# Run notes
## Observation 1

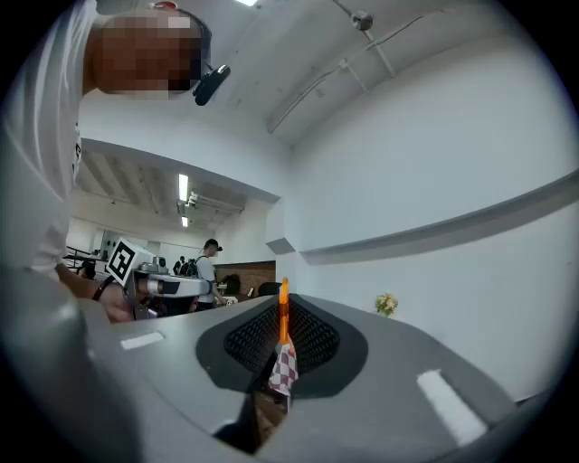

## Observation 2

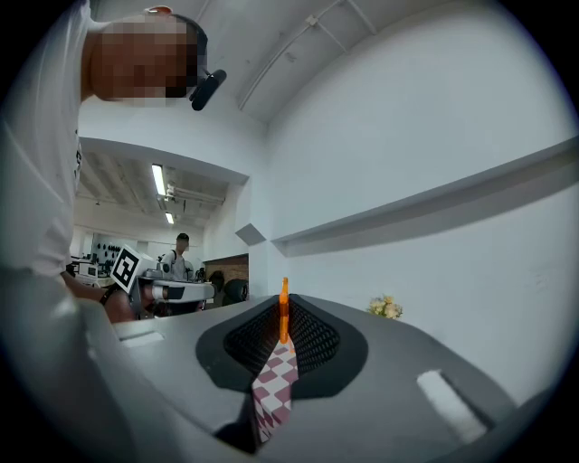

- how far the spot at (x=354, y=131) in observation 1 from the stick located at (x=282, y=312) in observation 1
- My estimate is 165.2 centimetres.
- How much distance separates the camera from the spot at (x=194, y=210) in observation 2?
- Estimated at 424.4 centimetres.
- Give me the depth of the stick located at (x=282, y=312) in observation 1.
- 9.9 centimetres from the camera.
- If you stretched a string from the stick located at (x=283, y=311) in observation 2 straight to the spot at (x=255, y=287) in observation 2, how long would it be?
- Roughly 129.2 centimetres in a straight line.
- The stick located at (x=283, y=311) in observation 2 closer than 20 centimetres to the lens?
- yes
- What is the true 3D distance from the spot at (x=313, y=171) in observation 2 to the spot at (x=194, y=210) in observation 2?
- roughly 485.7 centimetres
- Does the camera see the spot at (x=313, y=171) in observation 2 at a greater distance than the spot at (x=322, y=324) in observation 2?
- yes
